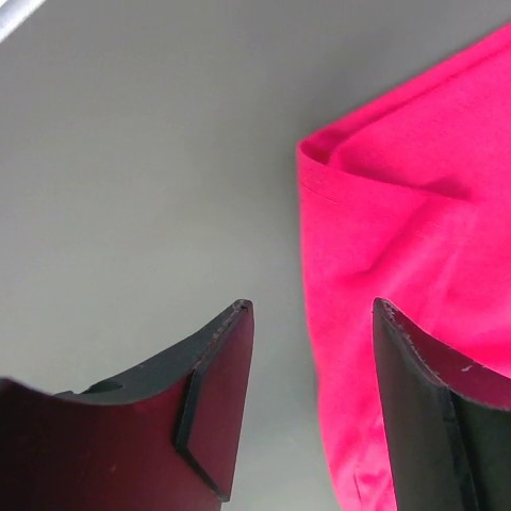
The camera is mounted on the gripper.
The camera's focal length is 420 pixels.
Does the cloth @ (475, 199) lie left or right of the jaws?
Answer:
right
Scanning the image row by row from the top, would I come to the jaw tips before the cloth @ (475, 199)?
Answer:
no
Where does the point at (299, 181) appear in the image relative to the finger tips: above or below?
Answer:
above
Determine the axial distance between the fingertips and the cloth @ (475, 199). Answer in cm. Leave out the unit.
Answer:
6.3
